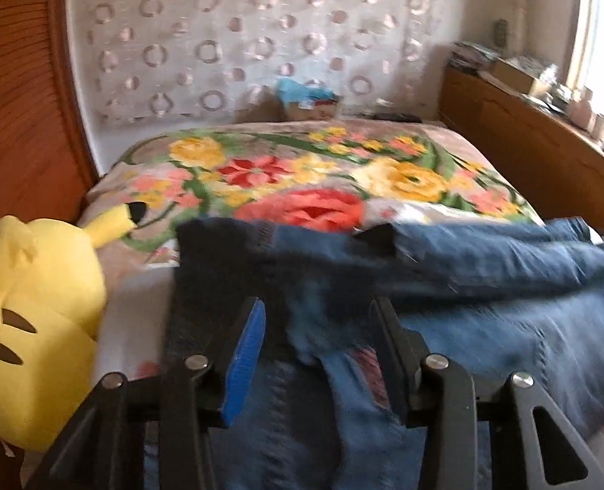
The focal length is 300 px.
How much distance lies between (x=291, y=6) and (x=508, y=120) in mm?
1409

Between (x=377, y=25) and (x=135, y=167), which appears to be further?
(x=377, y=25)

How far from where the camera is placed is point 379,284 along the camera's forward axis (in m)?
0.206

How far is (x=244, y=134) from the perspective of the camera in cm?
108.2

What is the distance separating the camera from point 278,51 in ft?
4.864

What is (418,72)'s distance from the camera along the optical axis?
1.646 meters

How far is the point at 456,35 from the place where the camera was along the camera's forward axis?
4.878 feet

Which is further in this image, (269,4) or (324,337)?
(269,4)

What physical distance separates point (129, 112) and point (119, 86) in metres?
0.187

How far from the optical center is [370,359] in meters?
0.196

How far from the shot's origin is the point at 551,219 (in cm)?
111.7

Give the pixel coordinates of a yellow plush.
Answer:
(41, 318)

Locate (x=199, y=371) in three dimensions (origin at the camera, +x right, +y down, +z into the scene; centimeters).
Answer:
(-2.8, 3.5, 7.3)

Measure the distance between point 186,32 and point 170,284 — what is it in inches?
66.44

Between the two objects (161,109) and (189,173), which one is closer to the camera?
(189,173)

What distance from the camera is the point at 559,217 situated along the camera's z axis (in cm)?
106.4

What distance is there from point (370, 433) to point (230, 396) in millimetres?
133

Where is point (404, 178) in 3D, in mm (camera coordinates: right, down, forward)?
(331, -214, 906)
